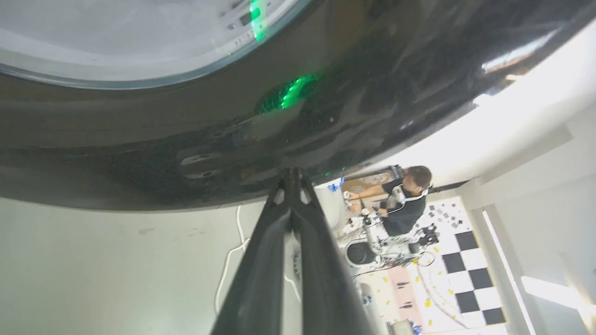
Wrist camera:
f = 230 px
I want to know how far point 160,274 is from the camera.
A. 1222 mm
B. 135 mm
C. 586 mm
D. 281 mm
C
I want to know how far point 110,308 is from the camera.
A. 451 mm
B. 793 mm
A
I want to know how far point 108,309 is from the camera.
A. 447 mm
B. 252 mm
A
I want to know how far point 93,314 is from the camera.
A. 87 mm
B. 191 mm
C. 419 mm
C
